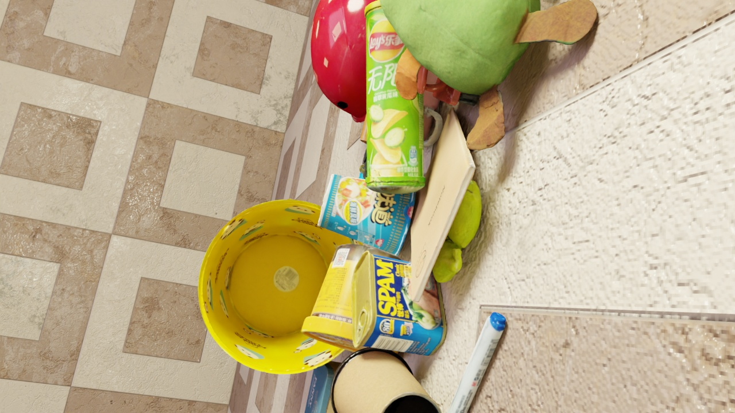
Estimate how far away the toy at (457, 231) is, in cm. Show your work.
Edge pixels: (478, 187), (438, 282)
True size: about 10.2 cm
Size in pixels = sqrt((478 - 438)^2 + (282 - 187)^2) = 103 px
Focal length: about 530 px
Distance from the camera = focal length * true size / size in pixels = 530 * 10.2 / 103 = 52.5 cm
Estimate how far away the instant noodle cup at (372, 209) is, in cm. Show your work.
Edge pixels: (322, 200), (410, 225)
True size: about 11.8 cm
Size in pixels = sqrt((410 - 322)^2 + (225 - 200)^2) = 91 px
Distance from the camera = focal length * true size / size in pixels = 530 * 11.8 / 91 = 68.7 cm
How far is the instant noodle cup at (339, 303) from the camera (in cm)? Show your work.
Edge pixels: (368, 245), (326, 342)
True size: about 13.0 cm
Size in pixels = sqrt((368 - 326)^2 + (342 - 245)^2) = 106 px
Distance from the camera = focal length * true size / size in pixels = 530 * 13.0 / 106 = 65.0 cm
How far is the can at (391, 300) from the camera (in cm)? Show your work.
Edge pixels: (397, 259), (397, 352)
True size: about 9.9 cm
Size in pixels = 352 - 259 = 93 px
Distance from the camera = focal length * true size / size in pixels = 530 * 9.9 / 93 = 56.4 cm
